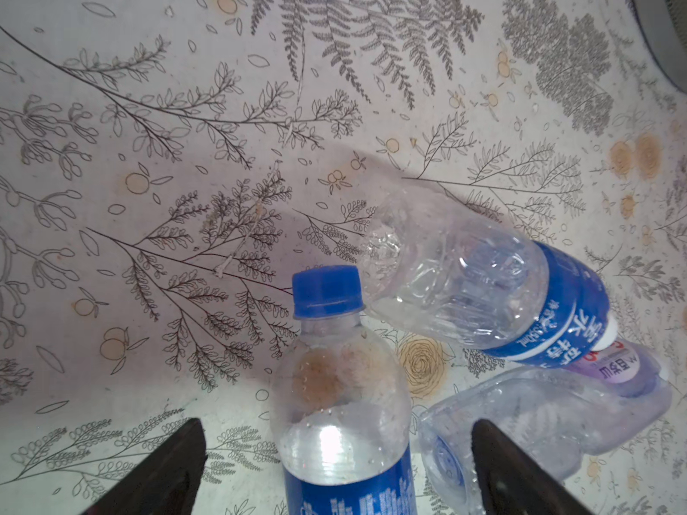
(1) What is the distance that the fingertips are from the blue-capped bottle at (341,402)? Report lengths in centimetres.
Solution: It's 1.0 cm.
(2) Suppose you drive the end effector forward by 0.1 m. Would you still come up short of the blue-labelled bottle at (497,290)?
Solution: No
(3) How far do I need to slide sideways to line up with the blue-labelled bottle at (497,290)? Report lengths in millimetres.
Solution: Best guess: 71 mm right.
